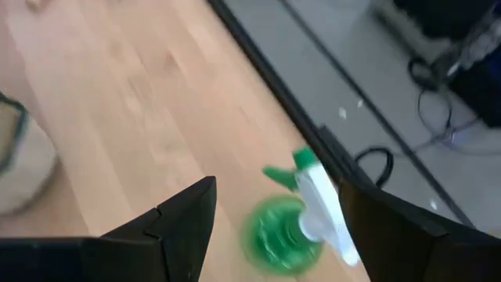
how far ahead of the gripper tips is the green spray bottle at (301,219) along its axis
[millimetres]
87
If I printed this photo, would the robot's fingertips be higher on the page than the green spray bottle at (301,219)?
yes
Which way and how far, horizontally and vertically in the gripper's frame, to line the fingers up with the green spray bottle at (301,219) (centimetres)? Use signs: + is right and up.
[+3.3, -8.4]
